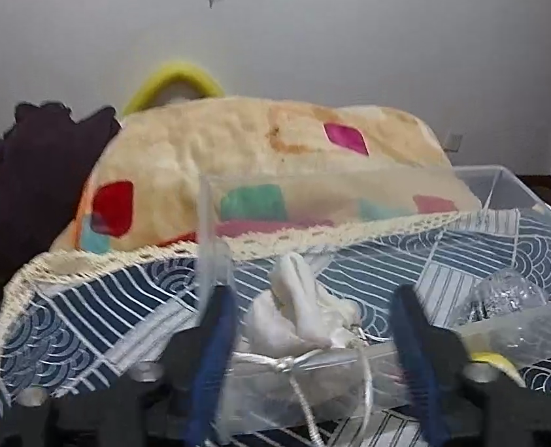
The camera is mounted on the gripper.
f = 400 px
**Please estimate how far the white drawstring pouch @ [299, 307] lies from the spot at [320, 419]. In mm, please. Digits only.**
76

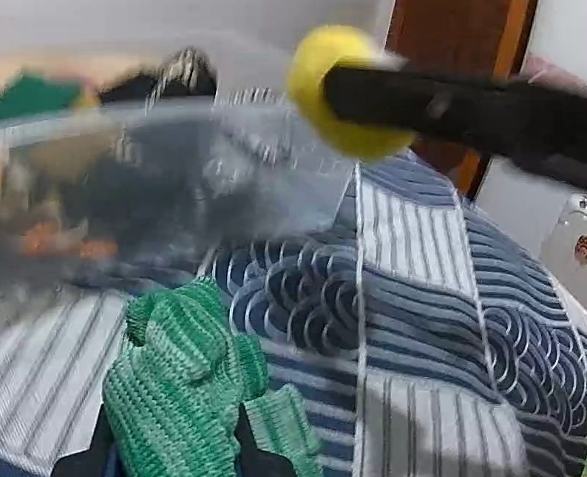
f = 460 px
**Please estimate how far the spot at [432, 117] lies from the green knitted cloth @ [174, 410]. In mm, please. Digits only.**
95

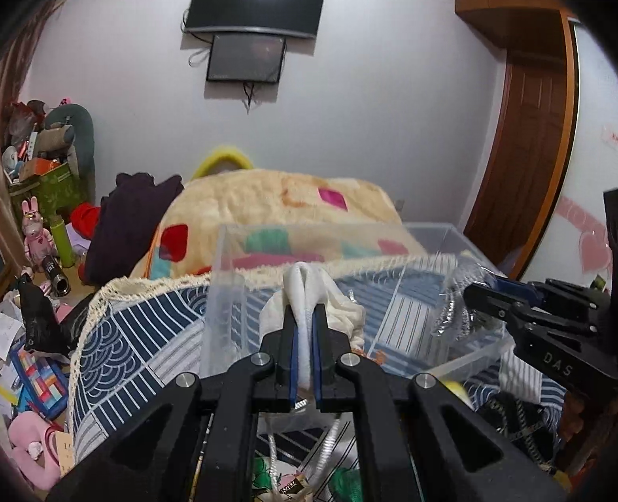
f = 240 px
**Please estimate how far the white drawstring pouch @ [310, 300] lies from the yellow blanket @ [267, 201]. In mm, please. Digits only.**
541

